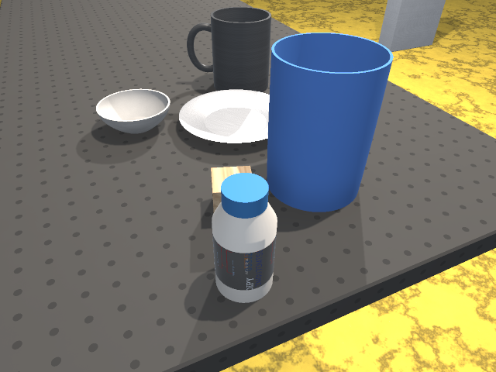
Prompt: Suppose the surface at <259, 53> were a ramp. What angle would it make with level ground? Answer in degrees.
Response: 90°

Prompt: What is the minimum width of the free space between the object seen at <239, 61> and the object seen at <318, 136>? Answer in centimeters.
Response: 16 cm

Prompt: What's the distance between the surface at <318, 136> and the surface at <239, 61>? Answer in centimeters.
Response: 26 cm

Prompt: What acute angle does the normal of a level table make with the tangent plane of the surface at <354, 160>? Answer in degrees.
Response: 1°

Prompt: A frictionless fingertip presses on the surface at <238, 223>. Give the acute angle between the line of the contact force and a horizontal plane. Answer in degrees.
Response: 27°

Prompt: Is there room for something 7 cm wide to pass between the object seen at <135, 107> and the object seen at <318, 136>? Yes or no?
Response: yes

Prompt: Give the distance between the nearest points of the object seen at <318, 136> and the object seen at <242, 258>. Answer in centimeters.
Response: 7 cm

